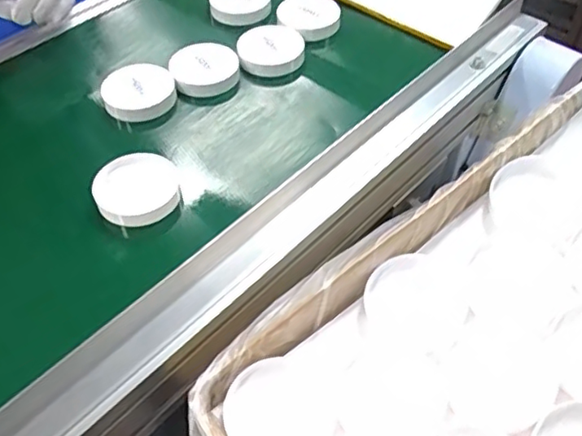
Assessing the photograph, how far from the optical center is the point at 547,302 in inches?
18.23

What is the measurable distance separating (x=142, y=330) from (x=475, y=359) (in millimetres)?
254

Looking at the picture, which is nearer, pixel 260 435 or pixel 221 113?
pixel 260 435

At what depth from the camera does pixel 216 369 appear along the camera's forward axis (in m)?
0.437

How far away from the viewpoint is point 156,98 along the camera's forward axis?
2.125 feet

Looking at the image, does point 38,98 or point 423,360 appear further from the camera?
point 38,98

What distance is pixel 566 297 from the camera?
0.463 m

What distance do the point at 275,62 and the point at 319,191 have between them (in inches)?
8.21

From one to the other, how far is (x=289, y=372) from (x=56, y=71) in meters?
0.536

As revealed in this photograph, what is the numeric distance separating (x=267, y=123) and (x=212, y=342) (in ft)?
0.845

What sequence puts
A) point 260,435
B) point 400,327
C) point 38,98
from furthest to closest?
point 38,98 → point 400,327 → point 260,435

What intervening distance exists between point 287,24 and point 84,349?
47.6 cm

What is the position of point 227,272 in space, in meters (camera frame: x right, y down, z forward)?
(-0.053, 0.046, 0.506)

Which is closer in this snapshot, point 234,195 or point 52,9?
point 234,195

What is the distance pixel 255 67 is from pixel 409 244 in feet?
1.027

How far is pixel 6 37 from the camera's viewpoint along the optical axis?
727 mm

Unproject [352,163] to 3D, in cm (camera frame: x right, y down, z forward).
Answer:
(6.0, -5.3, 58.9)

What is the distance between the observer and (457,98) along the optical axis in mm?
663

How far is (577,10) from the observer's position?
113.2 cm

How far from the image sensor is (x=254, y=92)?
686mm

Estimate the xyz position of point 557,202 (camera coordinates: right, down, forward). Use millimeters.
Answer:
(221, -13, 500)

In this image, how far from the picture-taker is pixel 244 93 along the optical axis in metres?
0.681

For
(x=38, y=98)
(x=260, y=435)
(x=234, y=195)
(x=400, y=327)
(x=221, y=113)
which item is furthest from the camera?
(x=38, y=98)
